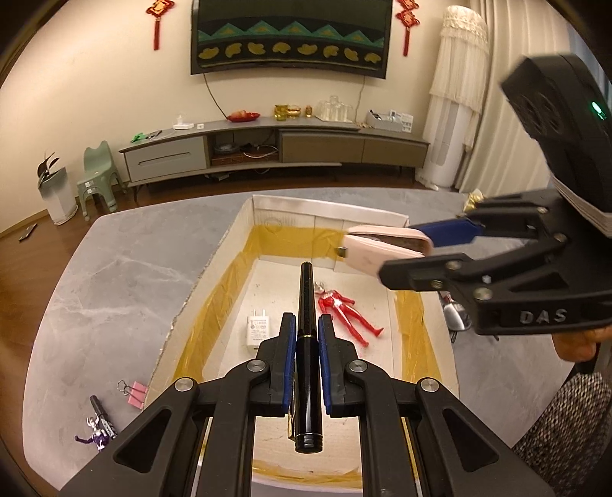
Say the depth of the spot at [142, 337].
From the lens, the spot at [142, 337] is about 0.266 m away.
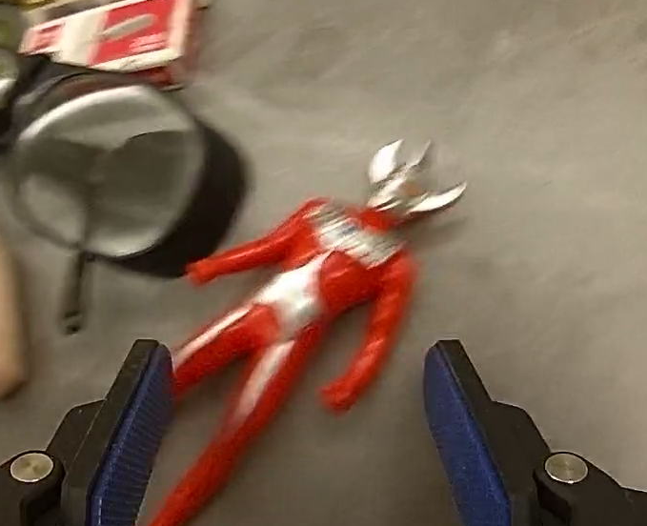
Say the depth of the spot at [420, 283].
From the lens, the spot at [420, 283] is about 0.142 m away.
